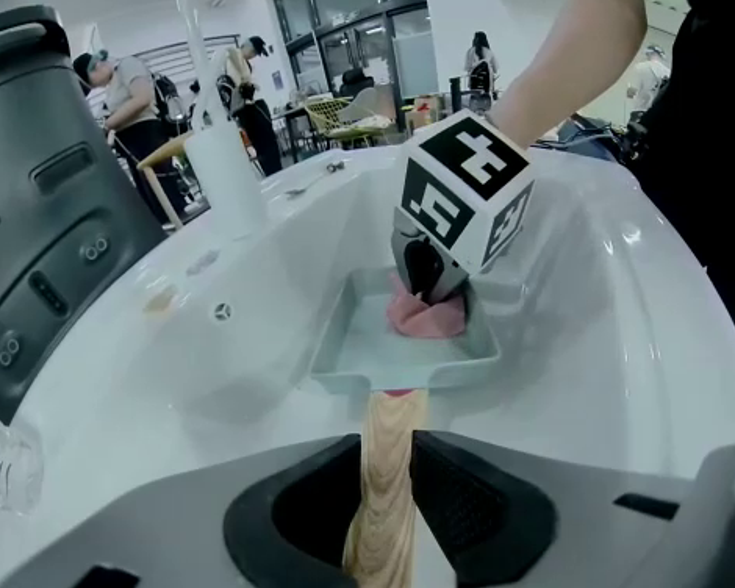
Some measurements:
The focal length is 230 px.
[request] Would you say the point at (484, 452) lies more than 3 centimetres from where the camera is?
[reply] Yes.
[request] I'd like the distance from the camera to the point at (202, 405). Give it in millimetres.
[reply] 185 millimetres.
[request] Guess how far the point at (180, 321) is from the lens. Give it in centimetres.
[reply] 17.7 centimetres.
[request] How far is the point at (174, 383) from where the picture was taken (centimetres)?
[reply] 16.9 centimetres.
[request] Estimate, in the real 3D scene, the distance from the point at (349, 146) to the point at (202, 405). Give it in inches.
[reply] 70.3 inches.
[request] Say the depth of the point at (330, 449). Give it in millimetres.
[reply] 87 millimetres.
